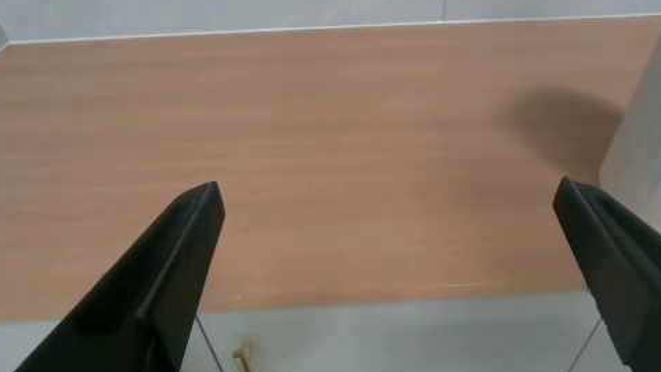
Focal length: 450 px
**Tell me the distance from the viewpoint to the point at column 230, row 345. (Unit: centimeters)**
Depth: 42.5 cm.

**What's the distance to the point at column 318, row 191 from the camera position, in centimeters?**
I'd say 45.9 cm.

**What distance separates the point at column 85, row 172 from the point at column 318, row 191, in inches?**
Approximately 10.6 in.

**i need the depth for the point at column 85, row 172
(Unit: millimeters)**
The depth is 513 mm.

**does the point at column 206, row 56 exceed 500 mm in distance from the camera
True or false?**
True.

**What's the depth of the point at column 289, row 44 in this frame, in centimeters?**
The depth is 77.3 cm.

